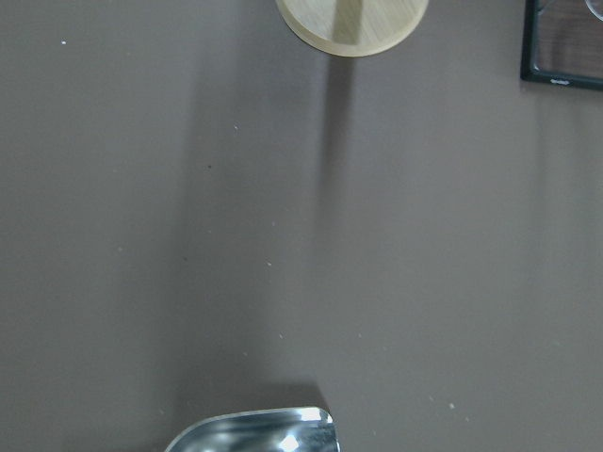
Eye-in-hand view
Q: So how far away from us is the spot at pixel (140, 49) in this picture? [mm]
A: approx. 410 millimeters
Q: If I'm looking through this camera, how far away is the spot at pixel (315, 198)? [mm]
A: approx. 400 millimeters
Q: depth from camera for the spot at pixel (166, 111)
[mm]
A: approx. 404 millimeters
Q: Based on this photo, what's the distance between the spot at pixel (315, 198) and the spot at pixel (245, 332)? [mm]
A: approx. 136 millimeters
Q: Please tell me the depth of the spot at pixel (73, 426) as seen from the camera. [mm]
A: approx. 372 millimeters
Q: What's the depth of the spot at pixel (135, 250) in this frame? [mm]
A: approx. 389 millimeters
Q: How far away does the spot at pixel (426, 382) sit from the point where this was shot? [mm]
A: approx. 386 millimeters
